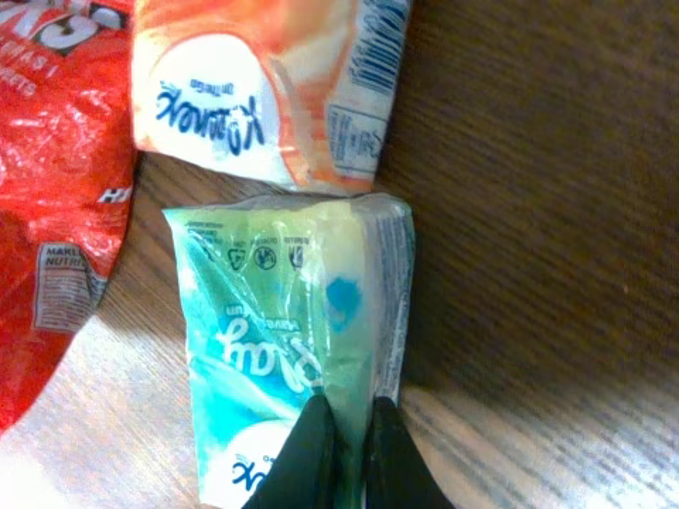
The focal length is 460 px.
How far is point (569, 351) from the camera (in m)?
0.087
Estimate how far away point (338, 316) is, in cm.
7.9
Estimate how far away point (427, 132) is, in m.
0.094
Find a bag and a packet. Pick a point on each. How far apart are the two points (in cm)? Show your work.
Bag: at (17, 150), depth ≈ 11.4 cm
Packet: at (293, 263), depth ≈ 8.3 cm
Offset across the image ≈ 7.8 cm
Depth offset = 11.4 - 8.3 = 3.1 cm
Distance = sqrt(offset across the image^2 + depth offset^2) = sqrt(7.8^2 + 3.1^2) = 8.4 cm
